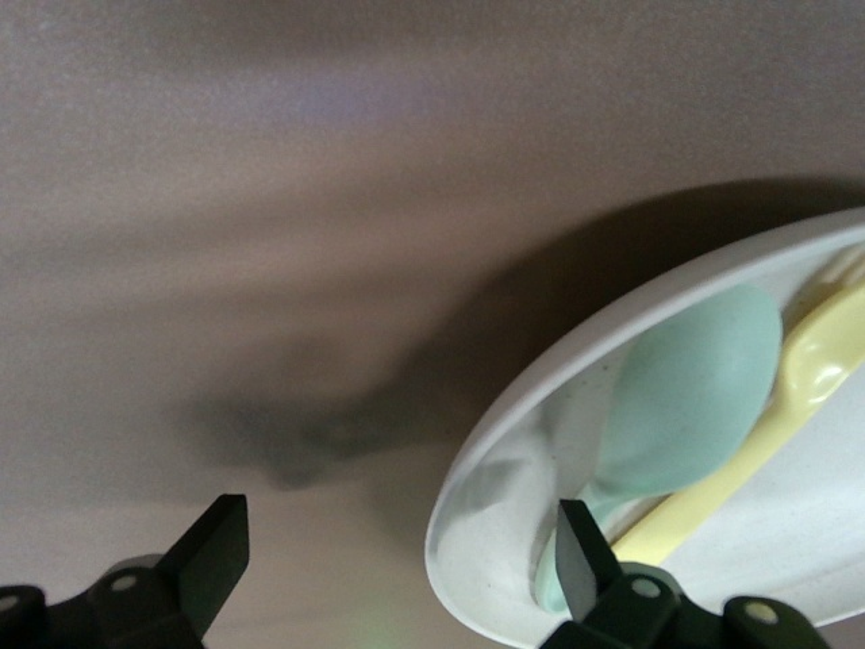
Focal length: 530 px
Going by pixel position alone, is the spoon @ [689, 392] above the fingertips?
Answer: yes
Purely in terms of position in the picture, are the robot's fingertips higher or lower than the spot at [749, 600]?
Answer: higher
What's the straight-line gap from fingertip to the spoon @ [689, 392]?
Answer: ~95 millimetres
